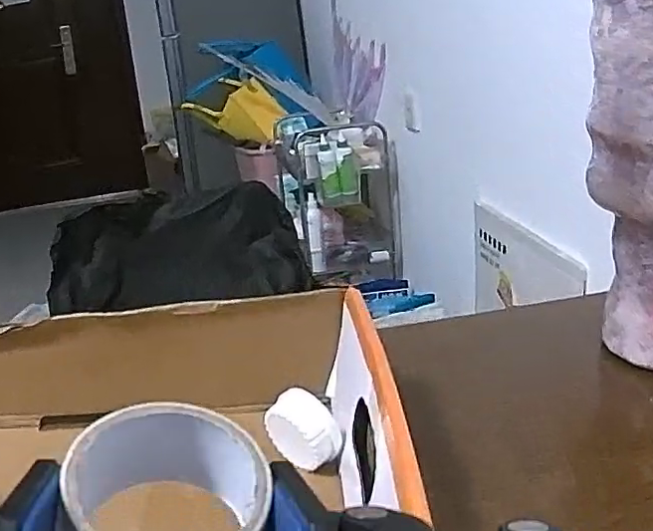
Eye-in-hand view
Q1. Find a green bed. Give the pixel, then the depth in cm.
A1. Not found.

